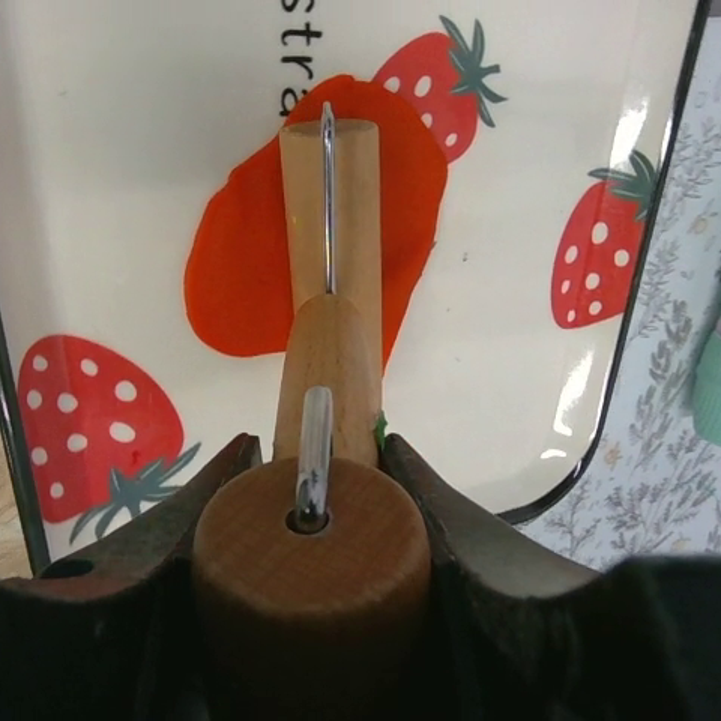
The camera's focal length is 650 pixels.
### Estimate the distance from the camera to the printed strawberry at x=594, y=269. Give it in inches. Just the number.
12

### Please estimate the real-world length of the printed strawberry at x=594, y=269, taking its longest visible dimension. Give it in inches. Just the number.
3

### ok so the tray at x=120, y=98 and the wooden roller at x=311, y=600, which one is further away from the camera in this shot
tray

